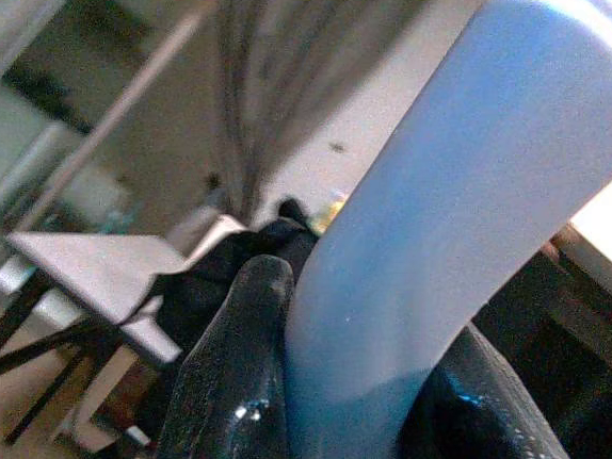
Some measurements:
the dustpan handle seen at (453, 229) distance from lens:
2.2 inches
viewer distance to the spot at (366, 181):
2.5 inches
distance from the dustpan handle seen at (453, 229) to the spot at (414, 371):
0.8 inches
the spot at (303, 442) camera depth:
2.5 inches
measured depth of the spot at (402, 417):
2.5 inches
